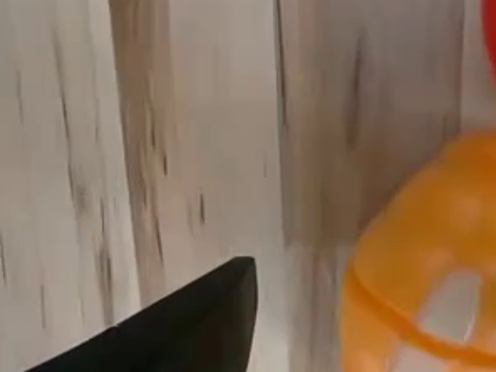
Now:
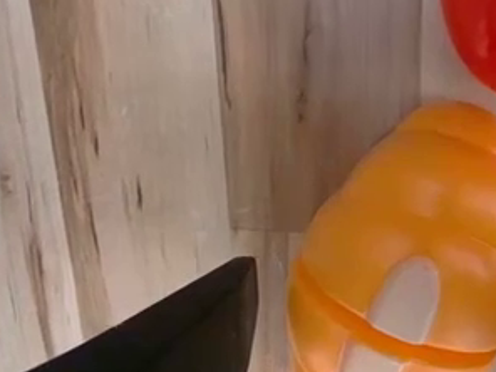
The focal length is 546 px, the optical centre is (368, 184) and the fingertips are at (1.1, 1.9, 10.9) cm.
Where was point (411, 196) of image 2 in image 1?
[452, 214]
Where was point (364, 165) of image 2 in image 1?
[409, 185]
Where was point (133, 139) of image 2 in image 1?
[198, 159]
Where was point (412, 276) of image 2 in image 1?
[455, 285]
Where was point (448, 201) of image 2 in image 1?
[486, 219]
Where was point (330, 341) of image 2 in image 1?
[380, 342]
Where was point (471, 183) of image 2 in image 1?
out of view
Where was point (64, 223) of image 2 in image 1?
[133, 235]
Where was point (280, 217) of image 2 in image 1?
[330, 230]
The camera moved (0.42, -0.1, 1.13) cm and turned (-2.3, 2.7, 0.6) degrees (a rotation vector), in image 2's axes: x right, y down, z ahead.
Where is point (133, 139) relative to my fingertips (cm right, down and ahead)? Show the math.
Same point in image 1: (198, 159)
Lens distortion: small
Corrected for the turn = (198, 159) rotated by (2.3, -2.7, -0.6) degrees = (168, 138)
Parallax in x = 168 − 133 = 35 px
Pixels from centre = 168 − 368 = -200 px
Depth = (focal length × move right − pixels from centre × move ahead) / parallax = (546 × 0.42 − (-200) × 1.13) / 35 = (229.32 − (-226)) / 35 = 455.32 / 35 = 13.0 cm
Right of the camera = (x − centre x) × depth / focal length = (133 − 368) × 13.0 / 546 = -5.6 cm
Down from the camera = (y − centre y) × depth / focal length = (139 − 184) × 13.0 / 546 = -1.1 cm
Offset = (right, down, depth) − fingertips = (-5.6, -1.1, 13.0) − (1.1, 1.9, 10.9) = (-6.7, -3.0, 2.1) cm
Would the fingertips close on that exact spot? no
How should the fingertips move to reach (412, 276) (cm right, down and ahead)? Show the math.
Same point in image 1: (455, 285)
Lens distortion: small
Corrected for the turn = (455, 285) rotated by (2.3, -2.7, -0.6) degrees = (429, 261)
Parallax in x = 429 − 412 = 17 px
Pixels from centre = 429 − 368 = 61 px
Depth = (focal length × move right − pixels from centre × move ahead) / parallax = (546 × 0.42 − 61 × 1.13) / 17 = (229.32 − 68.93) / 17 = 160.39 / 17 = 9.4 cm
Right of the camera = (x − centre x) × depth / focal length = (412 − 368) × 9.4 / 546 = 0.8 cm
Down from the camera = (y − centre y) × depth / focal length = (276 − 184) × 9.4 / 546 = 1.6 cm
Offset = (right, down, depth) − fingertips = (0.8, 1.6, 9.4) − (1.1, 1.9, 10.9) = (-0.3, -0.3, -1.5) cm
Would the fingertips close on that exact spot? yes
